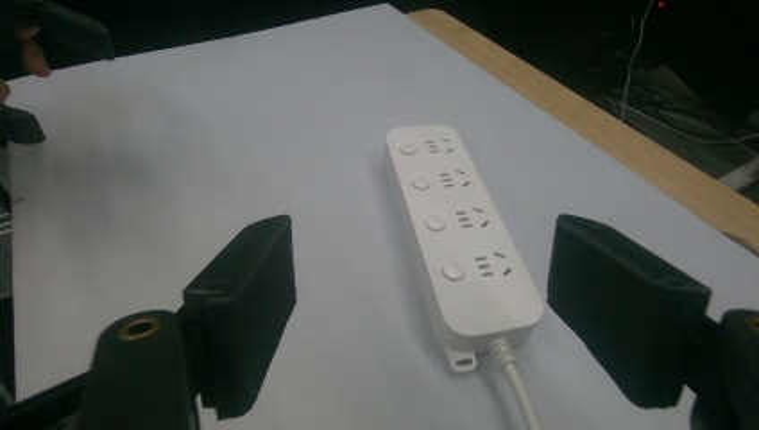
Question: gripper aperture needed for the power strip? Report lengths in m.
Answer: I'd put it at 0.071 meters.

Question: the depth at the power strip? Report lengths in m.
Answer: Maybe 0.244 meters.

